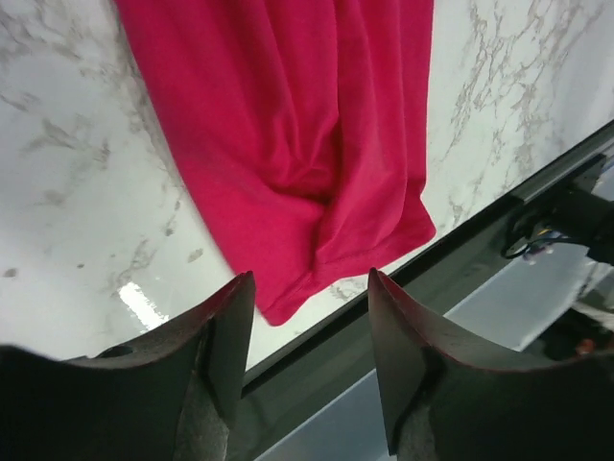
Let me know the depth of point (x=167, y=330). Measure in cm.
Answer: about 8.8 centimeters
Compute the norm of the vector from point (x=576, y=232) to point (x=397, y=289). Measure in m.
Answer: about 0.452 meters
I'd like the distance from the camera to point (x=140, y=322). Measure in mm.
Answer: about 227 millimeters
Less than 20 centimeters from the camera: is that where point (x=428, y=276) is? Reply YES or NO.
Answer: NO
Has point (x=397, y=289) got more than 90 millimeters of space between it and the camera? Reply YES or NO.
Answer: YES
